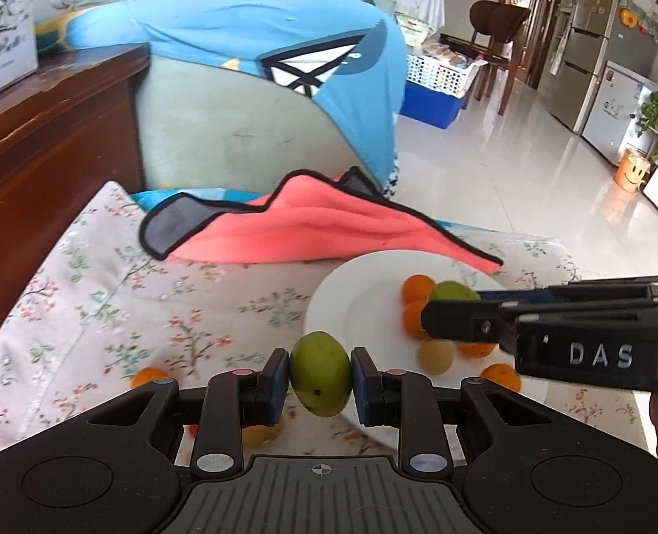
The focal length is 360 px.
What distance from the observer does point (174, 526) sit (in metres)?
0.041

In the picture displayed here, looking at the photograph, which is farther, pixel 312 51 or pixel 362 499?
pixel 312 51

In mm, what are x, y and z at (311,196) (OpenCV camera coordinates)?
(-17, -70, 354)

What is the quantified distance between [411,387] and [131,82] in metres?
0.437

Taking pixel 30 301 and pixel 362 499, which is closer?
pixel 362 499

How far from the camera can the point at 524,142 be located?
1809 mm

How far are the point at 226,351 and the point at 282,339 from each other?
0.043m

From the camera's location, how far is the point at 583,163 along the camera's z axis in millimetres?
1814

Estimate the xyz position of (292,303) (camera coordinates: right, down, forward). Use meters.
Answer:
(-0.030, 0.030, 0.300)

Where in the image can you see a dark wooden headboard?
[6, 167]

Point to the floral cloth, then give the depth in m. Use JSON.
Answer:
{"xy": [93, 293], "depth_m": 0.265}

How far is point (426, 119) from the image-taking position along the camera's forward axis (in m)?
1.653

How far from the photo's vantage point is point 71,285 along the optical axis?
0.818 ft

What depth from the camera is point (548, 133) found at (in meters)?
2.122

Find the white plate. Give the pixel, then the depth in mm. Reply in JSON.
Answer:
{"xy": [361, 284], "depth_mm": 310}

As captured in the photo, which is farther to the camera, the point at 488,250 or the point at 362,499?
the point at 488,250

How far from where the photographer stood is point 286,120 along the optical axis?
0.372 meters

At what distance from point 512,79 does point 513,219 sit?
4.931 ft

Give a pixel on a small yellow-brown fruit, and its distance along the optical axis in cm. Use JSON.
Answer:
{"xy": [437, 355], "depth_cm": 24.6}

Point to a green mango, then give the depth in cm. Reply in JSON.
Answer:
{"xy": [321, 379], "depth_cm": 13.4}

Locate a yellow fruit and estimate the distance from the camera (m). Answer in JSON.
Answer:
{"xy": [264, 434], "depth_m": 0.195}

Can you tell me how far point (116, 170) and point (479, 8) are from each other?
2.899 m

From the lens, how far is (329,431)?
0.217 m
